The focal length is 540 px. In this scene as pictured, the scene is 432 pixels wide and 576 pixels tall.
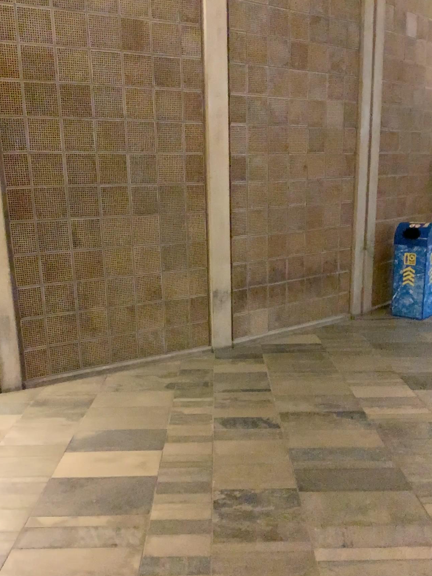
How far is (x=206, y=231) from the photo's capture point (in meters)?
4.86

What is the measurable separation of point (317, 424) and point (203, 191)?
229cm

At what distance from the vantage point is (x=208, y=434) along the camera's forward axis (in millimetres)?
3474

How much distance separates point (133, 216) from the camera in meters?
4.50

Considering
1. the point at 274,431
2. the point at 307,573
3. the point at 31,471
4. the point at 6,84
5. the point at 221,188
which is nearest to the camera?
the point at 307,573

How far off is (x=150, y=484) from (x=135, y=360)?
1.92 m

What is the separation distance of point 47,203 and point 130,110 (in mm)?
1010

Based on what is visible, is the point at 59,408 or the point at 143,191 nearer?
the point at 59,408

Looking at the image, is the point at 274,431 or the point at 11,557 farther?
the point at 274,431

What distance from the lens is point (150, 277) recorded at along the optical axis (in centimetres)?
468

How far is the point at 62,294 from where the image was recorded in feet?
14.2

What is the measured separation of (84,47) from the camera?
408cm

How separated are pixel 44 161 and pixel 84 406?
1.87 meters

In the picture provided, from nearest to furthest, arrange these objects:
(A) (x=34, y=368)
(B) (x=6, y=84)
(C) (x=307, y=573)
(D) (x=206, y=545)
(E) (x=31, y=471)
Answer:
1. (C) (x=307, y=573)
2. (D) (x=206, y=545)
3. (E) (x=31, y=471)
4. (B) (x=6, y=84)
5. (A) (x=34, y=368)

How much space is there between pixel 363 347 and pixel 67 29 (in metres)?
3.63

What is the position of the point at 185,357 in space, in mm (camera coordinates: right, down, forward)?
(-271, 636, 4858)

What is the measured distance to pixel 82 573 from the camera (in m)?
2.26

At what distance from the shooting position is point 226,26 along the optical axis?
463cm

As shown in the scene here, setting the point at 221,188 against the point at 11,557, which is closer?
the point at 11,557

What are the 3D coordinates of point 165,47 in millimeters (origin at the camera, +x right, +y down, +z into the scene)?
(-407, -1956, 4374)

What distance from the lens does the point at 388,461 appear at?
3.06m

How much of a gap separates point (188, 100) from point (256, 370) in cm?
237

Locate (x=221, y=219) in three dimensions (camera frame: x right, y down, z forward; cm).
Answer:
(5, -63, 488)
